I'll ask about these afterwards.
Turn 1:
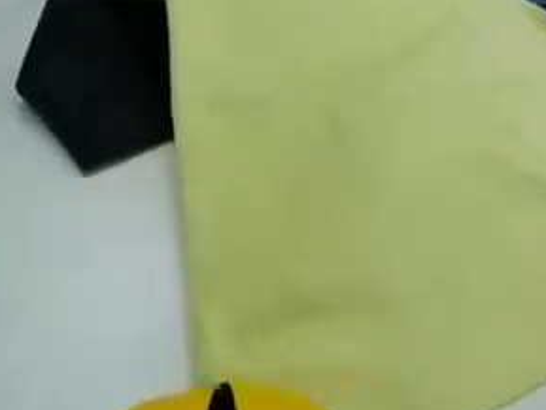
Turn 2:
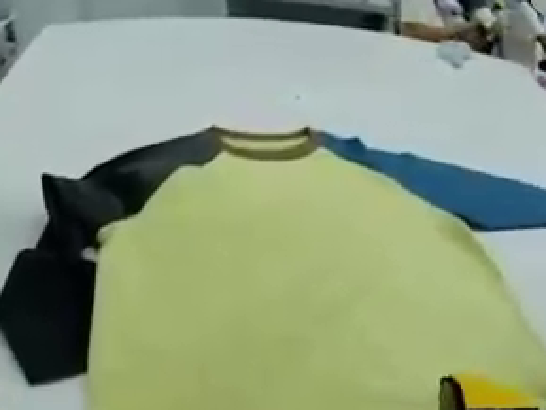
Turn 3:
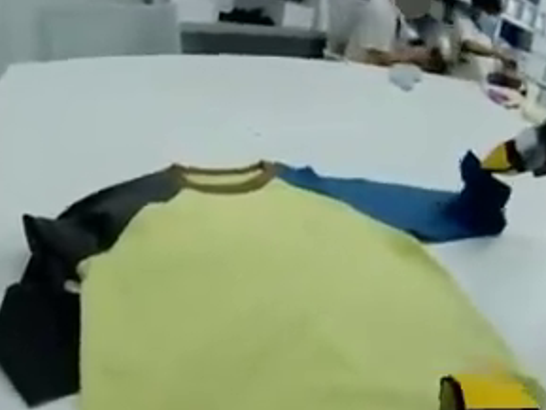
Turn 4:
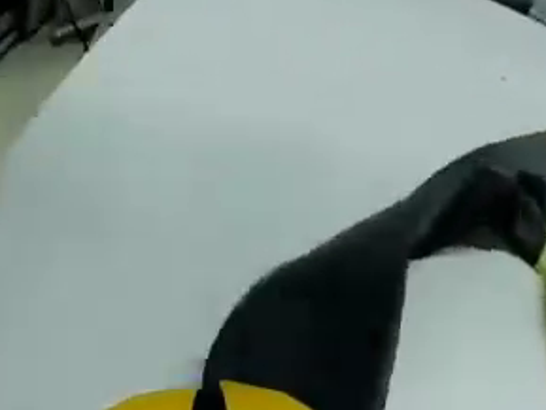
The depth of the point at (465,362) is 7.2 inches.
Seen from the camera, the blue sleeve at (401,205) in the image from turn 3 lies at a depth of 20.3 inches.
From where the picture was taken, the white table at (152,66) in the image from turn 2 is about 25.4 inches away.
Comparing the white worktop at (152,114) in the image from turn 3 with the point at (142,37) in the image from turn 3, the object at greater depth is the point at (142,37) in the image from turn 3.
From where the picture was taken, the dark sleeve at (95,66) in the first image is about 6.1 inches away.
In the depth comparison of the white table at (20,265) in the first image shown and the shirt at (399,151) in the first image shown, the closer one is the white table.
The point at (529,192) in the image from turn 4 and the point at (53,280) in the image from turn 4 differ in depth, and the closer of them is the point at (53,280) in the image from turn 4.
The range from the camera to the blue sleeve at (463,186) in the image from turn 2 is 18.4 inches.
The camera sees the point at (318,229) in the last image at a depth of 8.9 inches.
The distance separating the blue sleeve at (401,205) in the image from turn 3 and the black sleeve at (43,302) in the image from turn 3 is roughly 17.1 inches.
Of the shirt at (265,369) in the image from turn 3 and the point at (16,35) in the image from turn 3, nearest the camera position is the shirt at (265,369) in the image from turn 3.
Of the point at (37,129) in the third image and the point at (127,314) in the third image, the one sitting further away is the point at (37,129) in the third image.
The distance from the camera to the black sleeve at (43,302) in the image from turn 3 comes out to 9.9 inches.
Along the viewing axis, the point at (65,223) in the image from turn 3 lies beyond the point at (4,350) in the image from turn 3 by 4.4 inches.
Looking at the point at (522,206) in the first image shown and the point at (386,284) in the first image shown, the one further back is the point at (522,206) in the first image shown.
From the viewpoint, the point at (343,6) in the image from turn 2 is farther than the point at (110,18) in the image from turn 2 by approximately 48.0 inches.
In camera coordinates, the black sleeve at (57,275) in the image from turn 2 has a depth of 9.2 inches.
